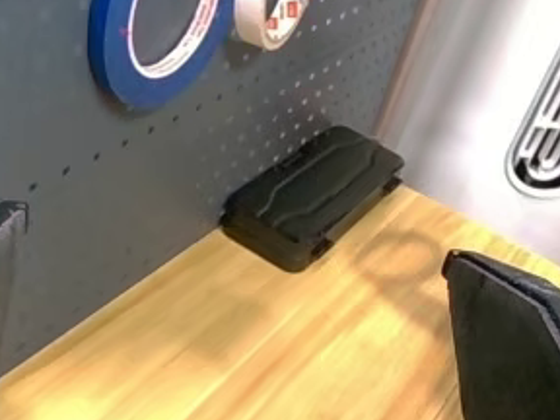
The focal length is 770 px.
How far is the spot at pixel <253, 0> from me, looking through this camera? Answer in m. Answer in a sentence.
The depth of the spot at pixel <253, 0> is 0.453 m.
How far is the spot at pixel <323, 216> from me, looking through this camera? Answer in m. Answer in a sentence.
The depth of the spot at pixel <323, 216> is 0.611 m.
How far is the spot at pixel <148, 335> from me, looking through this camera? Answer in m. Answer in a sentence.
The depth of the spot at pixel <148, 335> is 0.516 m.
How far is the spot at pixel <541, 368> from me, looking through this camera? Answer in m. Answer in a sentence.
The depth of the spot at pixel <541, 368> is 0.100 m.
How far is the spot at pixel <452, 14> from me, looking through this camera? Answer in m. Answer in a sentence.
The depth of the spot at pixel <452, 14> is 1.032 m.
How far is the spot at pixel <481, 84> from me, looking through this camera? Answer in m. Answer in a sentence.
The depth of the spot at pixel <481, 84> is 1.040 m.
